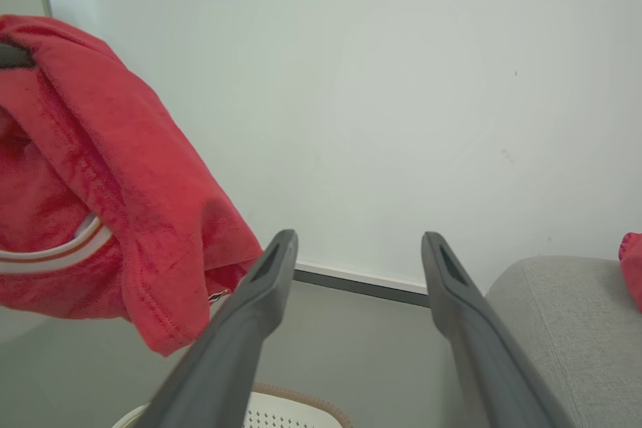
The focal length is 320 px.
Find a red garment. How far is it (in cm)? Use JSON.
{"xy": [113, 156], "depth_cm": 17.3}
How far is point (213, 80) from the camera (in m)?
0.76
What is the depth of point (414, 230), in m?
0.79
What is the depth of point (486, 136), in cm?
66.7
